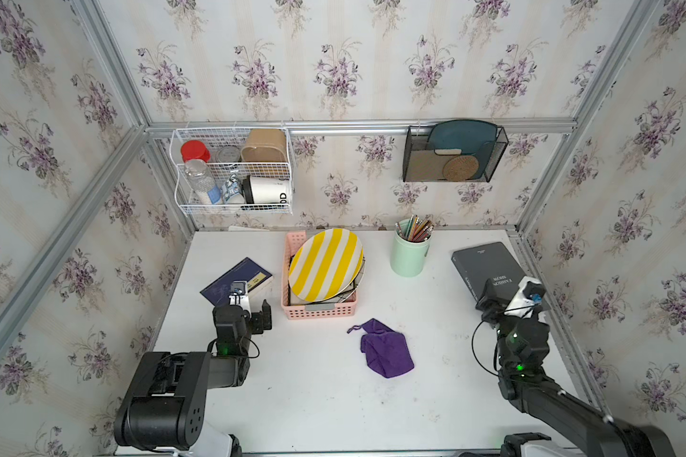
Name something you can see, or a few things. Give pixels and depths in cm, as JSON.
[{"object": "round woven coaster", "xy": [457, 168], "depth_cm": 99.1}, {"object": "clear plastic bottle", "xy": [199, 178], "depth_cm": 87.6}, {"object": "red capped jar", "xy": [190, 150], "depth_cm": 93.3}, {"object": "teal plate in organizer", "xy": [449, 137], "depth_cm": 93.9}, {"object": "white mug with black print", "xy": [255, 189], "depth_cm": 93.9}]
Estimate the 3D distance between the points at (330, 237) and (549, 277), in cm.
72.9
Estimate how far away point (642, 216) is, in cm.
79.6
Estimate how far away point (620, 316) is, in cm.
85.9
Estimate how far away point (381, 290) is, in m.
1.072
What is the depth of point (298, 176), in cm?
112.2
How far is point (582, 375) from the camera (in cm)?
92.6
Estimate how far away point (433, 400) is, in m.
0.854
